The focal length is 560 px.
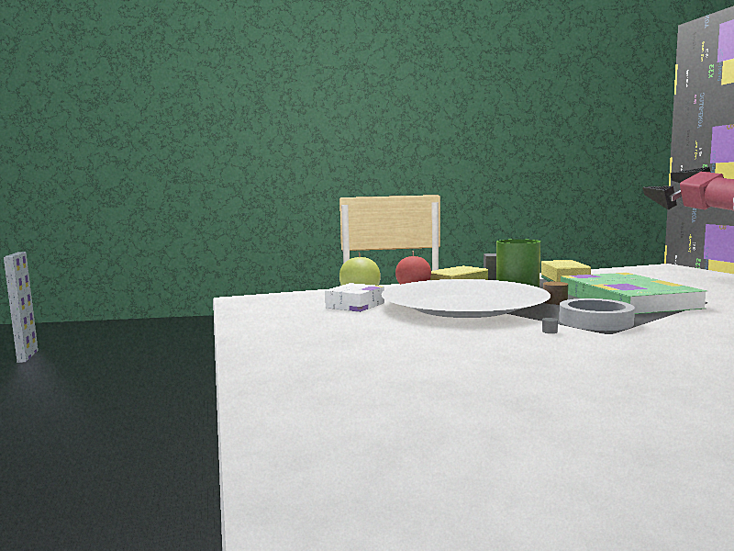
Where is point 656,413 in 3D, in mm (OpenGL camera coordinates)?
(248, -118, -479)

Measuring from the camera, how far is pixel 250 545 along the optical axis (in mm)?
315

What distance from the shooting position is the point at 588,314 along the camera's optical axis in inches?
29.46

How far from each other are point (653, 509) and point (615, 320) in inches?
17.25

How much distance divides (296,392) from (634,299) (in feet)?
1.803

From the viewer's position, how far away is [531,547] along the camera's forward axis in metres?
0.307

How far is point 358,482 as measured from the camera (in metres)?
0.380

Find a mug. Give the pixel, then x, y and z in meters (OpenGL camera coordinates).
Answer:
(518, 261), at (0.278, 0.026, -1.020)

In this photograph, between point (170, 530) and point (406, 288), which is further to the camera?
point (170, 530)

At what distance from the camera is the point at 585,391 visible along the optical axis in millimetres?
533

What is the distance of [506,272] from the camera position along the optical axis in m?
1.035

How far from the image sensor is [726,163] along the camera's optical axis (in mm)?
1154

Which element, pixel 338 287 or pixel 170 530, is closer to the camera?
pixel 338 287

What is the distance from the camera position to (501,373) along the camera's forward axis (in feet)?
1.937

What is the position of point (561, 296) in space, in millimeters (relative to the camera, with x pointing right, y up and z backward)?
(317, -34, -907)

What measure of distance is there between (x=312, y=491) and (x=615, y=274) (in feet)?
2.713

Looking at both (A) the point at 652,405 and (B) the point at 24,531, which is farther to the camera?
(B) the point at 24,531

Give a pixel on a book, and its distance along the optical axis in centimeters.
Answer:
(637,292), 84.9 centimeters

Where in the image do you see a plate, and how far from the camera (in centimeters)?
(465,297), 96.9 centimeters

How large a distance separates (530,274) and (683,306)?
10.13 inches
